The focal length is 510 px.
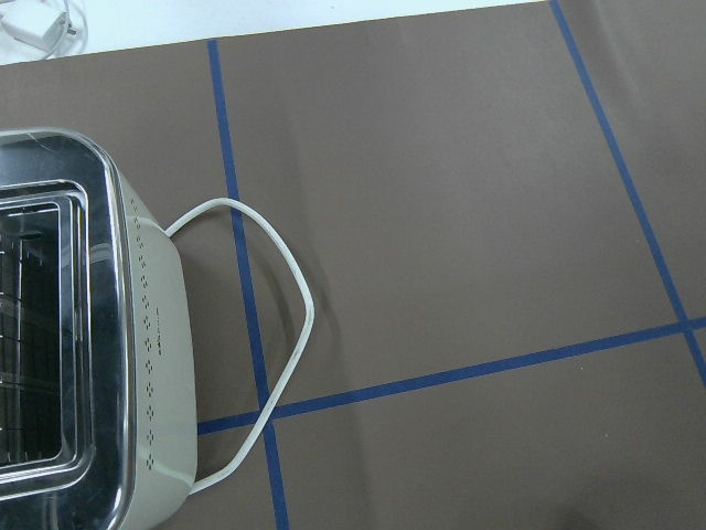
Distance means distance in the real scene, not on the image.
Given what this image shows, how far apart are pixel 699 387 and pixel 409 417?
0.897 feet

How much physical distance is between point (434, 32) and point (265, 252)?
1.041 feet

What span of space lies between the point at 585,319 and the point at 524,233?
0.326 feet

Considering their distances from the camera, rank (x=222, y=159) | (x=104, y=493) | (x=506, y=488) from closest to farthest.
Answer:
(x=104, y=493) → (x=506, y=488) → (x=222, y=159)

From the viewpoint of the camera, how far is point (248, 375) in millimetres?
449

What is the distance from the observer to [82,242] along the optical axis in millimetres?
290

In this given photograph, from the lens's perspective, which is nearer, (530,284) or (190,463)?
(190,463)

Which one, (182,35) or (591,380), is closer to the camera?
(591,380)

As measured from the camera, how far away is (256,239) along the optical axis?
1.600ft

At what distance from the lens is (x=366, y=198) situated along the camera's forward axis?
1.667 ft

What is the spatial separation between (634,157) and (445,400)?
0.332 meters

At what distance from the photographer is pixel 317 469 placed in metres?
0.430

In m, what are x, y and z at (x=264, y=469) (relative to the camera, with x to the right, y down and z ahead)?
(-0.074, 0.169, 0.426)

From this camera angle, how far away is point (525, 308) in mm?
484

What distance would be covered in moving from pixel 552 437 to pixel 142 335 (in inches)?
13.83

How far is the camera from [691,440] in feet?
1.498

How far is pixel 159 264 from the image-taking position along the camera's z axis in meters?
0.365

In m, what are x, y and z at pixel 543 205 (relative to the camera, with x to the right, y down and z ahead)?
(0.192, -0.062, 0.518)

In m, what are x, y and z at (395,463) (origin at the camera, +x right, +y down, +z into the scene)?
(0.036, 0.166, 0.435)

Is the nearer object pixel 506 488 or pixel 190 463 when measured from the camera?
pixel 190 463

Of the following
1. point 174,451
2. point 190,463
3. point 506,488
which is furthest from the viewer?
point 506,488

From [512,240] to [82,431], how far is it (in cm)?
39.9

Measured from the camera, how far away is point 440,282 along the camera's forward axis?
0.487m
